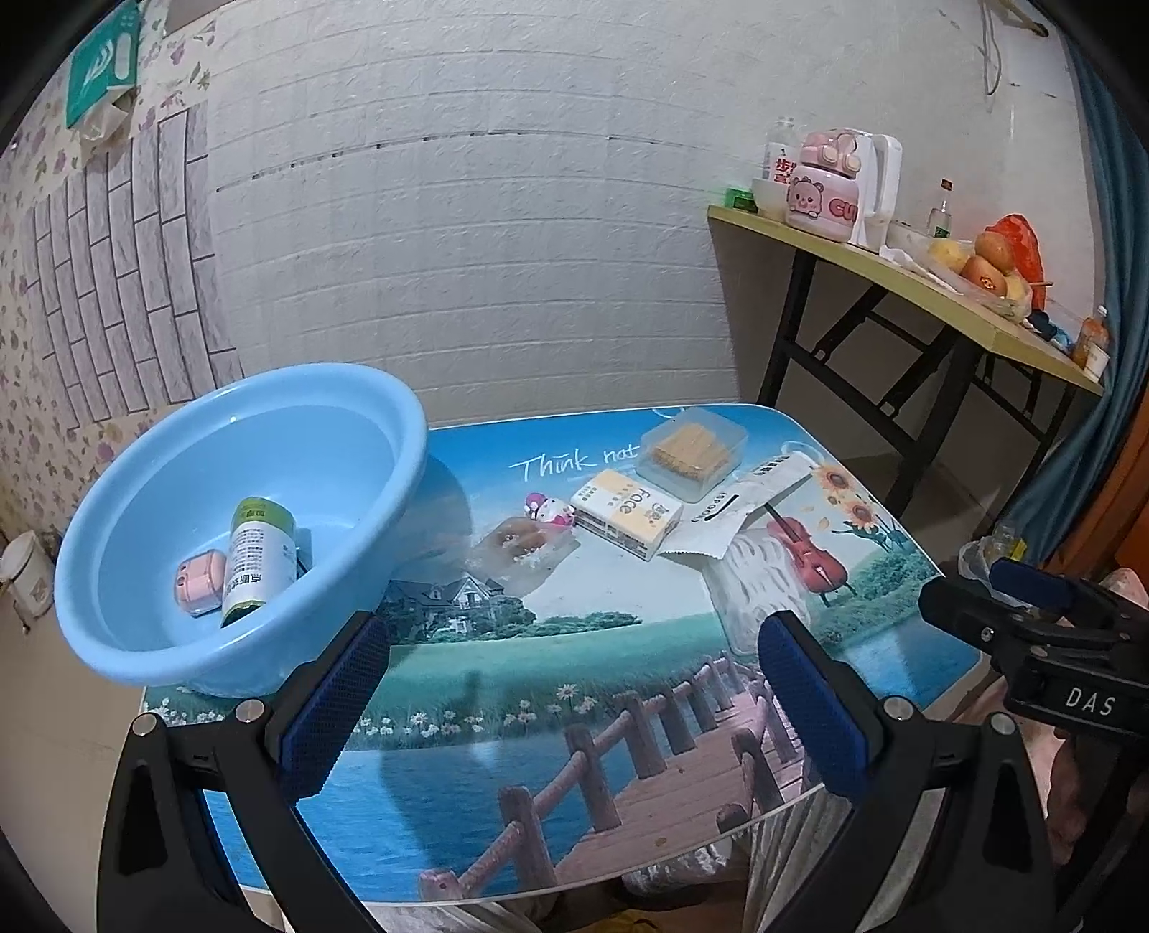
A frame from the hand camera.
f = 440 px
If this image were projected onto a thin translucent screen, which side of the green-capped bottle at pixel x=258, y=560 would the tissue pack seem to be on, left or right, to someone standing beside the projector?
right
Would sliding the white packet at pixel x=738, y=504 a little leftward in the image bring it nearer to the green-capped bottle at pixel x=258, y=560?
yes
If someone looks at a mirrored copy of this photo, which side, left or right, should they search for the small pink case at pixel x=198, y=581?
right
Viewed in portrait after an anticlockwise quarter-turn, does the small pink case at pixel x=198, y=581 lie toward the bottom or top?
bottom
